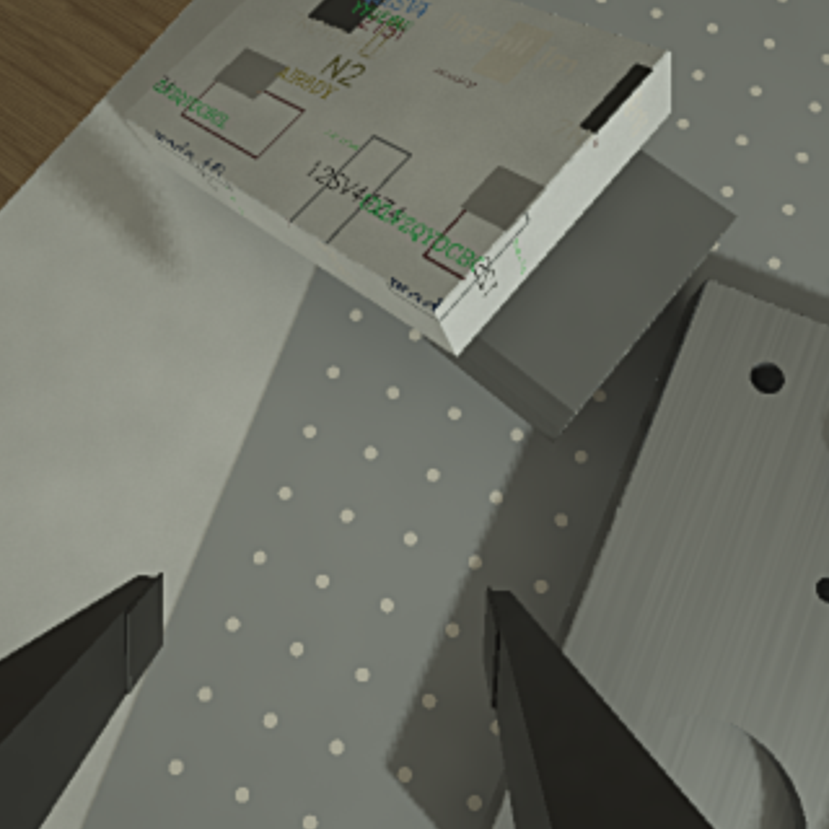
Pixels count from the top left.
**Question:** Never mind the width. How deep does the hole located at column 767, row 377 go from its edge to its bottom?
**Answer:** roughly 1.6 centimeters

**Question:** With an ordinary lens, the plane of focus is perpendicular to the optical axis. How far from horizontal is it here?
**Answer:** roughly 13 degrees

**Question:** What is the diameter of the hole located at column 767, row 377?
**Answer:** roughly 1.0 centimeters

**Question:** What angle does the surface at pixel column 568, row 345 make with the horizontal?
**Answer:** roughly 0 degrees

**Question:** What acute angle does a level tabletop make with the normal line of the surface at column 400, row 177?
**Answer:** roughly 70 degrees

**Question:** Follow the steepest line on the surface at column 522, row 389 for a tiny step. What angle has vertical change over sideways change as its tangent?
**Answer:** roughly 90 degrees

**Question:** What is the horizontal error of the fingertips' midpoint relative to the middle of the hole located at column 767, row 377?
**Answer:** roughly 13.2 centimeters

